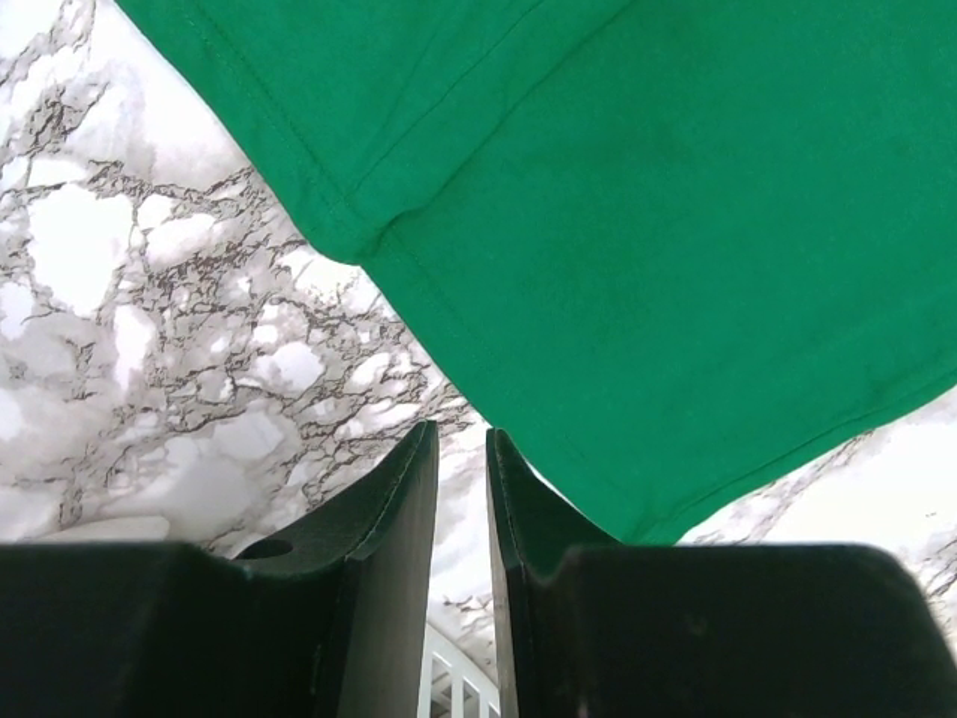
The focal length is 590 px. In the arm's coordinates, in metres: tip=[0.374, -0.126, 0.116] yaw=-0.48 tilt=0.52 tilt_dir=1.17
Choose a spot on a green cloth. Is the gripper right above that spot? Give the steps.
Green cloth: pixel (660, 223)
Going straight down, the gripper lands at: (478, 329)
Offset right in the image: about 0.069 m
Offset up in the image: about 0.044 m
Image right, in the arm's axes = (cos(yaw), sin(yaw)) = (cos(-0.48), sin(-0.48)) = (0.887, -0.462)
Image up, in the arm's axes = (-sin(yaw), cos(yaw)) = (0.462, 0.887)
Move = offset right * image right + offset up * image up = 0.069 * (0.887, -0.462) + 0.044 * (0.462, 0.887) = (0.082, 0.007) m
Target = tip + move = (0.374, -0.126) + (0.082, 0.007) = (0.456, -0.119) m
Distance to move = sqrt(0.082^2 + 0.007^2) = 0.082 m
Lined up (within 0.02 m)? 0.082 >= 0.02, so no
